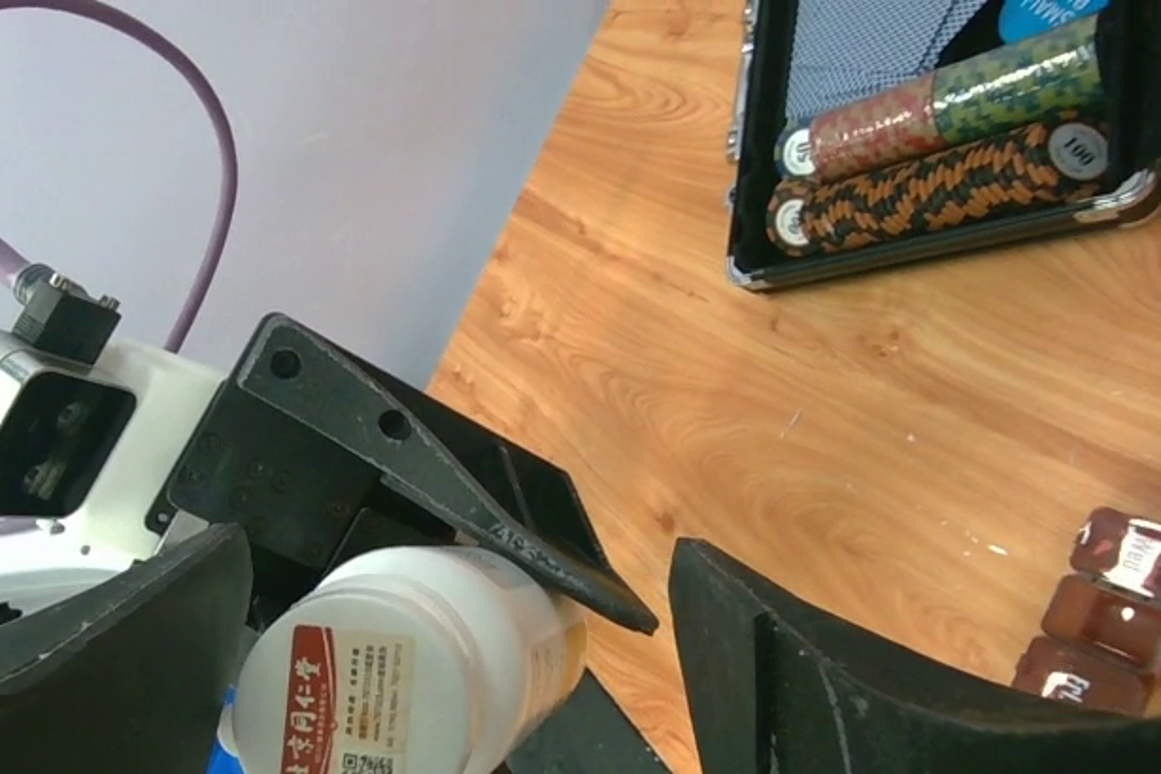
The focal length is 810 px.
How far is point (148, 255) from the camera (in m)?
0.70
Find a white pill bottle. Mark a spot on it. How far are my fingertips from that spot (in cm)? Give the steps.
Where the fingertips would meet: at (456, 547), depth ≈ 14.9 cm
White pill bottle: at (416, 665), depth ≈ 13.7 cm
Ahead = object depth − fingertip depth = 13.7 − 14.9 = -1.2 cm
Right of the fingertips ≈ -0.6 cm
Down from the fingertips ≈ 1.9 cm
Straight-line distance = √(ahead² + right² + down²) = √((-1.2)² + (-0.6)² + 1.9²) = 2.3 cm
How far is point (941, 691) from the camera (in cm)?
7.4
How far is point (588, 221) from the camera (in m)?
0.67
